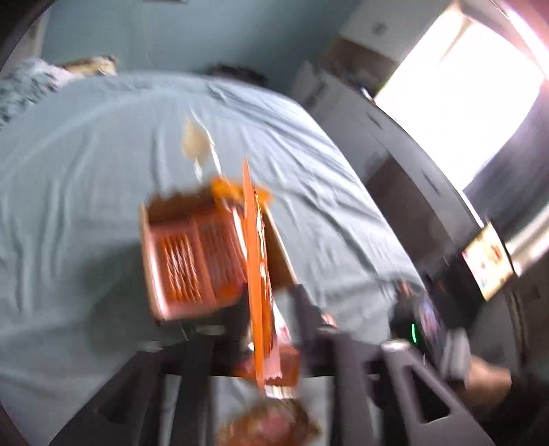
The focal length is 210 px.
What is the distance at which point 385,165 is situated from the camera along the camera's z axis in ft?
3.710

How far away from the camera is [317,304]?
1.147 feet

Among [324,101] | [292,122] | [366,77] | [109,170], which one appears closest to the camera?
[109,170]

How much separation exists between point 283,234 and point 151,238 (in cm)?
24.5

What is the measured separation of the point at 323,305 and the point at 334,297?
3.4cm

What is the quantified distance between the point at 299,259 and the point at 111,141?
482 millimetres

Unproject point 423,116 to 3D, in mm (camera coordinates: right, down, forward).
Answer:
(964, -746, 925)

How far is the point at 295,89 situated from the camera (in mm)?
1672

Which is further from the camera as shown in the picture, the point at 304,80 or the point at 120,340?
the point at 304,80

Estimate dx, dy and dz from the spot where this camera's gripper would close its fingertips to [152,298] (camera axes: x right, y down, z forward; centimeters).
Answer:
(-11.6, 2.8, 4.5)

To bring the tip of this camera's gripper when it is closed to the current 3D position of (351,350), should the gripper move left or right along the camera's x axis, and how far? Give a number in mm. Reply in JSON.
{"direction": "right", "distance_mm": 29}

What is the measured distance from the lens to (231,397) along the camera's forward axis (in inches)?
8.33

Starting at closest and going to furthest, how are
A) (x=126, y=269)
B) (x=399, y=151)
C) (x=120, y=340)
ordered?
(x=120, y=340)
(x=126, y=269)
(x=399, y=151)

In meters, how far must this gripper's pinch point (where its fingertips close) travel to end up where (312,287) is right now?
0.253

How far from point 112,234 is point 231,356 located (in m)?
0.294

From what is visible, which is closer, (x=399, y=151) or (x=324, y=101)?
(x=399, y=151)

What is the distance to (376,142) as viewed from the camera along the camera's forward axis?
3.787ft

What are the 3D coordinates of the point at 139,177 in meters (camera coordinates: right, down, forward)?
(-0.246, -0.105, 0.327)

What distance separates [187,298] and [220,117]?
55.7 centimetres

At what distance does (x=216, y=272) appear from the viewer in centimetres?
24.0

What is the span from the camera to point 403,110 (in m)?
1.029

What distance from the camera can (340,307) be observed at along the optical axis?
366 mm

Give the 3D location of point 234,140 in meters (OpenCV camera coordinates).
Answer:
(-0.098, -0.249, 0.518)

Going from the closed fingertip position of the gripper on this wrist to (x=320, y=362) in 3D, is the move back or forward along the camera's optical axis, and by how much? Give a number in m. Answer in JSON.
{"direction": "back", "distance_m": 0.060}

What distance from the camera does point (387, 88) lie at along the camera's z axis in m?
1.085

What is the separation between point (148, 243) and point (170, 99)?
579mm
